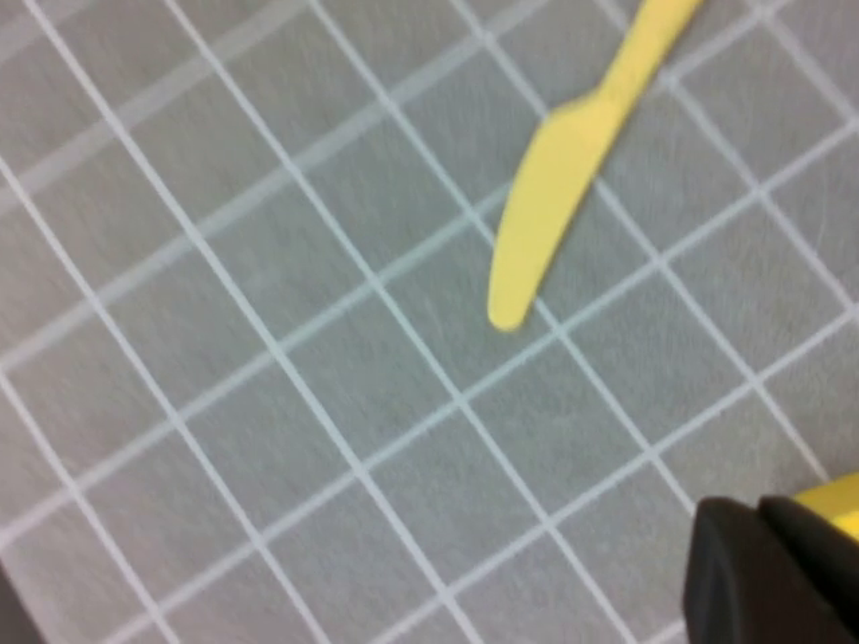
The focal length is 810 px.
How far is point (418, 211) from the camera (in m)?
0.27
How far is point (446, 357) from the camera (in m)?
0.26
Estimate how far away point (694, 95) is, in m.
0.27
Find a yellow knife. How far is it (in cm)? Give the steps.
Pixel: (568, 148)
Edges: (537, 129), (600, 164)
Apparent size = sqrt((600 - 537)^2 + (164 - 129)^2) = 72 px
Physical size ≈ 2.3 cm
Distance from the camera = focal length * physical size / apparent size = 810 * 2.3 / 72 = 25.9 cm
